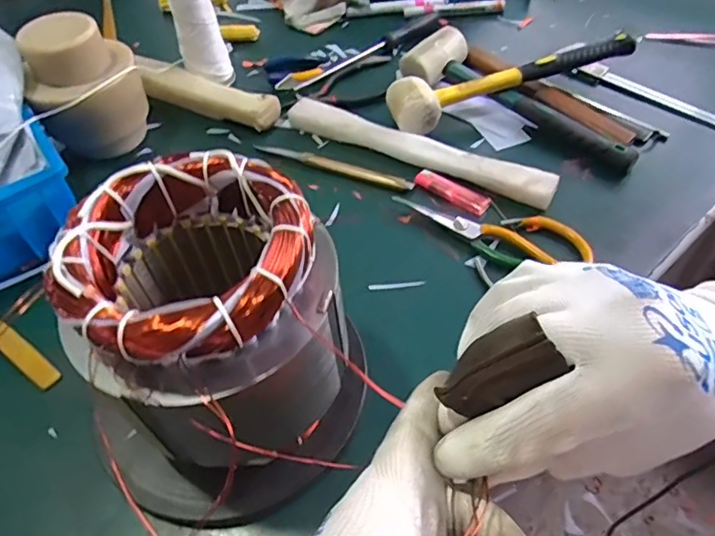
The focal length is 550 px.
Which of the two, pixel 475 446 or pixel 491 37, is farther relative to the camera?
pixel 491 37

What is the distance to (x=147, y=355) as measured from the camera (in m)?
0.260

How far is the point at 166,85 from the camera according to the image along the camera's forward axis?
0.644 m

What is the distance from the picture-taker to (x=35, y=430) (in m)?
0.414

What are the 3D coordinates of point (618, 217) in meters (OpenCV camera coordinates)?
(0.255, -0.049, 0.520)

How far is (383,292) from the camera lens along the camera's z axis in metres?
0.475

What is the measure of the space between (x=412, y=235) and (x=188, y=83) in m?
0.330

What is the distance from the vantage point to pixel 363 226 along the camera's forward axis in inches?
20.82

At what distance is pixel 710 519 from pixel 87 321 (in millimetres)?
1187

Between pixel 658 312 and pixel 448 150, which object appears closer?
pixel 658 312

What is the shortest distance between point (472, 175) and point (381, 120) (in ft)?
0.428

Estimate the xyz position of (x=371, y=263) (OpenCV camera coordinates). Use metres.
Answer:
(0.013, -0.004, 0.502)

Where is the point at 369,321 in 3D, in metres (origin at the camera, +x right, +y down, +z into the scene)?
(0.010, 0.044, 0.453)

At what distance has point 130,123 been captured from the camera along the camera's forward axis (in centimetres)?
62.4

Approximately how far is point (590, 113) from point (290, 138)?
33.1cm

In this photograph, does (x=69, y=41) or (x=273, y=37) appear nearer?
(x=69, y=41)

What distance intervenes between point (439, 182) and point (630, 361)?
0.391 meters

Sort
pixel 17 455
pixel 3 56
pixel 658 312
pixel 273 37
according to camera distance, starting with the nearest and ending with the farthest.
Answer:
pixel 658 312
pixel 17 455
pixel 3 56
pixel 273 37

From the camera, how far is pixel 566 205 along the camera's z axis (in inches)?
20.44

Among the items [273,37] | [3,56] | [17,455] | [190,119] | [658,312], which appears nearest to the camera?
[658,312]

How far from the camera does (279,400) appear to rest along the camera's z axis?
374 mm

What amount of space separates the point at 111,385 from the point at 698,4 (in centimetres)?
93.3

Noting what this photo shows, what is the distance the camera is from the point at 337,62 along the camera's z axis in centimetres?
70.8
